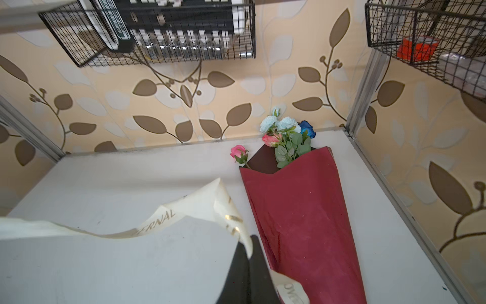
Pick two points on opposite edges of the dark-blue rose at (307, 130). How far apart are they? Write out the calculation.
Physical size ≈ 6.5 cm
Edge pixels: (300, 123), (314, 137)
Size in the image = √((314 - 300)² + (137 - 123)²) = 20 px
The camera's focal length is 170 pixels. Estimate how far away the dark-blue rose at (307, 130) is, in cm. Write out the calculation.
Depth = focal length × physical size / size in the image = 170 × 6.5 / 20 = 55.2 cm
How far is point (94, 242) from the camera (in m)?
0.428
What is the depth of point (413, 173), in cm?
40.4
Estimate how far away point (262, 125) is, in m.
0.594
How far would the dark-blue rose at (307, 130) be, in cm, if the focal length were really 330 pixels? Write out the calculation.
Depth = focal length × physical size / size in the image = 330 × 6.5 / 20 = 107.2 cm
